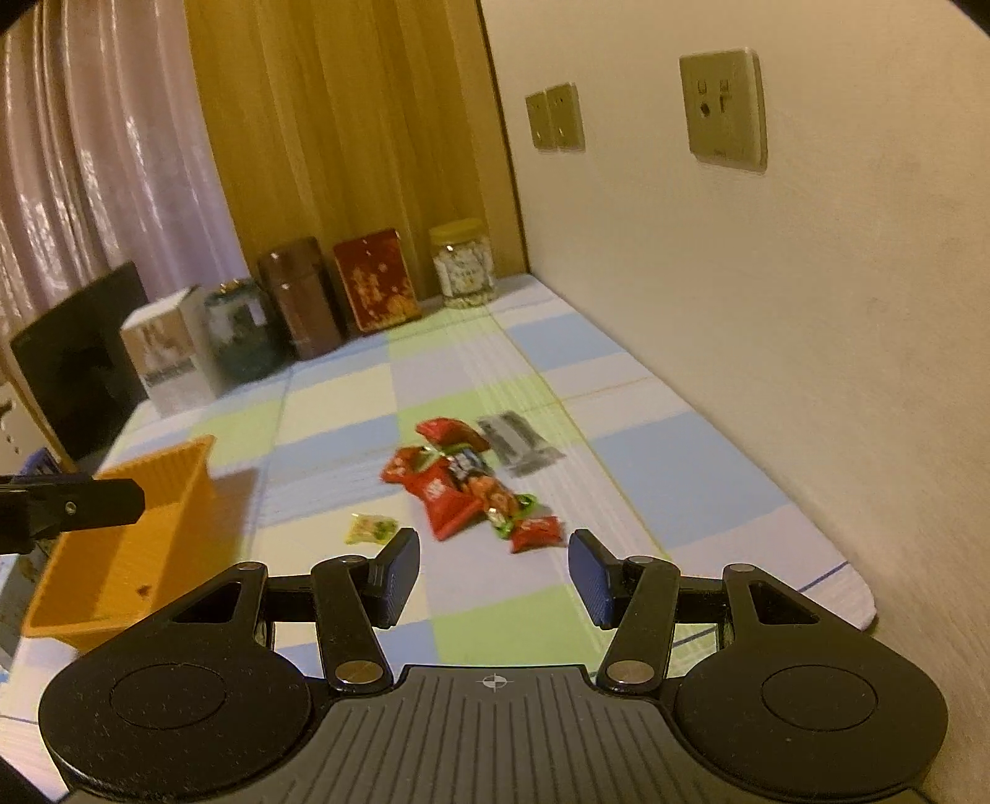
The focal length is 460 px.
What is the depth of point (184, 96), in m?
1.017
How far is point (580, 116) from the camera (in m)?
0.451
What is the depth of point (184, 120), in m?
1.070
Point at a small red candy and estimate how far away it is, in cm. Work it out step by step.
Location: (541, 531)
Opposite edges: (510, 538), (561, 528)
Size in pixels = sqrt((561 - 510)^2 + (538 - 528)^2) = 52 px
Actual size: about 3.9 cm
Depth = focal length * actual size / size in pixels = 460 * 3.9 / 52 = 34.5 cm
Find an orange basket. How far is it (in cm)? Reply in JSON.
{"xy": [129, 568], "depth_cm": 39.2}
